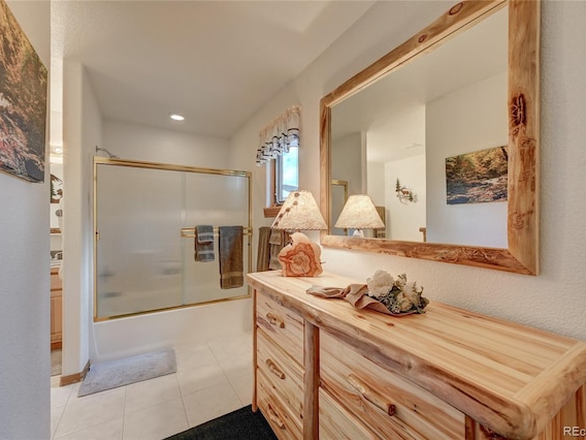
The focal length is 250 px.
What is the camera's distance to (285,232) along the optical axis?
2.08 meters

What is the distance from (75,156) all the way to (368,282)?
7.31ft

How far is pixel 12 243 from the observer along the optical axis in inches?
35.3

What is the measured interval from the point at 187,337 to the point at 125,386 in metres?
0.67

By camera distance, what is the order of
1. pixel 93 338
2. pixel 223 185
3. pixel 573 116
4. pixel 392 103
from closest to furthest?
pixel 573 116 → pixel 392 103 → pixel 93 338 → pixel 223 185

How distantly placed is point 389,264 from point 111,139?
133 inches

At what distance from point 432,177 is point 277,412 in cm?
132

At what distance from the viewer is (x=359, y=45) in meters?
1.42

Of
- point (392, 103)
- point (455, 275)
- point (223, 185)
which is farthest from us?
point (223, 185)

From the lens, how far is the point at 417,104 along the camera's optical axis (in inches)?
44.6

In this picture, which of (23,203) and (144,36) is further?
(144,36)

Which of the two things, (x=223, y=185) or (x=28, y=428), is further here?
(x=223, y=185)

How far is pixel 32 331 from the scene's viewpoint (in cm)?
105

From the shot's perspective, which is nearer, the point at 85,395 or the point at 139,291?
the point at 85,395

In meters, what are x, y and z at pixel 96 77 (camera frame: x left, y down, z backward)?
(1.60, -1.15, -2.10)

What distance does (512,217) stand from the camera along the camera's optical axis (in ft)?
2.59

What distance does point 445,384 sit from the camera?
1.71 ft

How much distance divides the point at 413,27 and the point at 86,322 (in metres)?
2.88

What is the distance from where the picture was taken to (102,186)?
225 centimetres

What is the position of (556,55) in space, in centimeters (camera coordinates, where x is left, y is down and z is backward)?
(-78, -49, -72)

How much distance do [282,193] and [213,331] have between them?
61.9 inches

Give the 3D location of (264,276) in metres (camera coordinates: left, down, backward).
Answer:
(0.16, 0.33, -1.46)

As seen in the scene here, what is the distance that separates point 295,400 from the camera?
1076 mm
